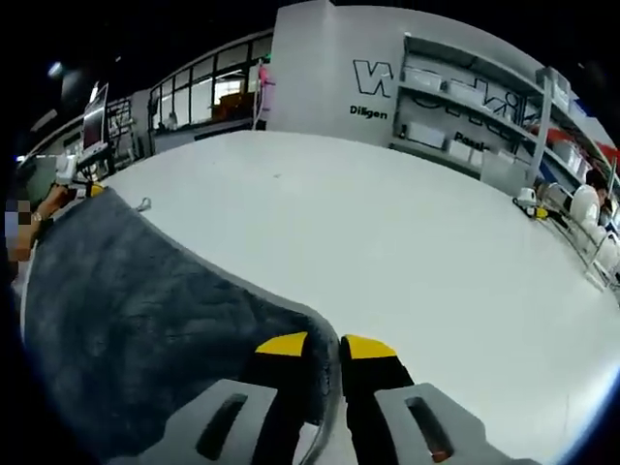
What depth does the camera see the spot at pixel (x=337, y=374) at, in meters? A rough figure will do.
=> 0.09
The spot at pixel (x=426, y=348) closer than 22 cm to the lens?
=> Yes
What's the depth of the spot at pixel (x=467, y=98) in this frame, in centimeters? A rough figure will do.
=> 130
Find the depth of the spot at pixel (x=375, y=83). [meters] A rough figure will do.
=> 1.87
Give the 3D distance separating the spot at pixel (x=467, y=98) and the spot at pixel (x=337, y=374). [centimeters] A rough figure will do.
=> 247
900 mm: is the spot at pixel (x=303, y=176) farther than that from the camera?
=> No
